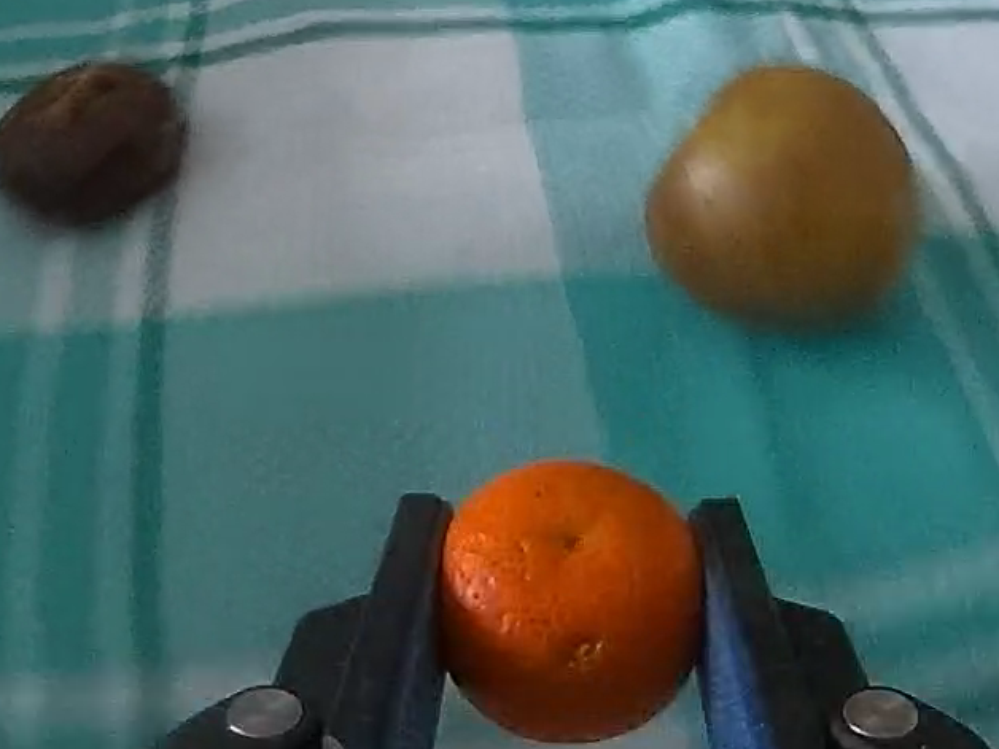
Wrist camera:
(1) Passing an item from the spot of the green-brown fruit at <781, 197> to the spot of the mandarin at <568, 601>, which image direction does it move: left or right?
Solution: Left
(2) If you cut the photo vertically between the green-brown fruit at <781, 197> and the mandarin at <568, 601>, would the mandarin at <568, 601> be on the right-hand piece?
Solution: No
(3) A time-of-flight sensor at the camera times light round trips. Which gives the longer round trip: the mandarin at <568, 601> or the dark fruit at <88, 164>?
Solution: The dark fruit
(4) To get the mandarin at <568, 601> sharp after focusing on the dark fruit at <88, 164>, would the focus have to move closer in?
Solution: Yes
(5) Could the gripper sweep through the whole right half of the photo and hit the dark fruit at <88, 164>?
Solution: No
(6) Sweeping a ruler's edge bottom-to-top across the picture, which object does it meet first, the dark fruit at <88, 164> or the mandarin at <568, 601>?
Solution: The mandarin
